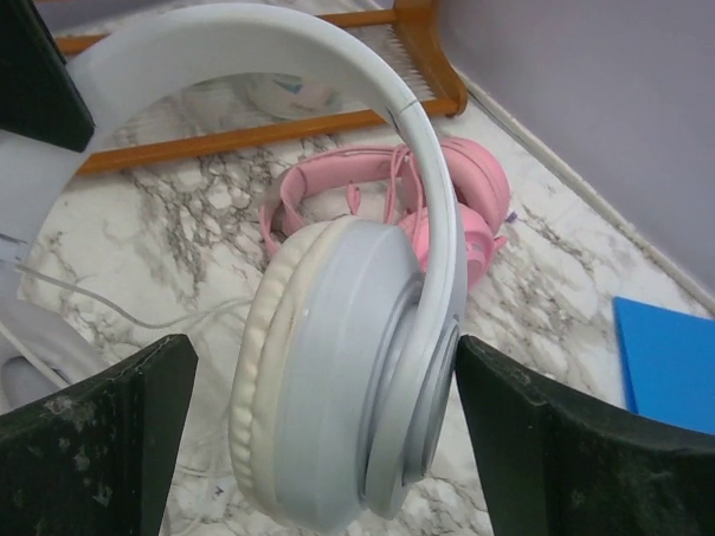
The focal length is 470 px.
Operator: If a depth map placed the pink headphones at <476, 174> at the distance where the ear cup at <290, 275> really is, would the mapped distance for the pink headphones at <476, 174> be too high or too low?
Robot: too low
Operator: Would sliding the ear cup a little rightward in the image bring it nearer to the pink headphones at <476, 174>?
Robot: yes
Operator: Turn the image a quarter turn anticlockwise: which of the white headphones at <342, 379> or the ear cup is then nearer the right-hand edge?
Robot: the white headphones
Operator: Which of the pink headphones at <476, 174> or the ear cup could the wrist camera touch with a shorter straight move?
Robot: the ear cup
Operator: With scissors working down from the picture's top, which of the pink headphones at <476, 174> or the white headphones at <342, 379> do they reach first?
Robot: the pink headphones
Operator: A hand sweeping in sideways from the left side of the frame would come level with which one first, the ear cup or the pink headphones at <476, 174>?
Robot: the ear cup
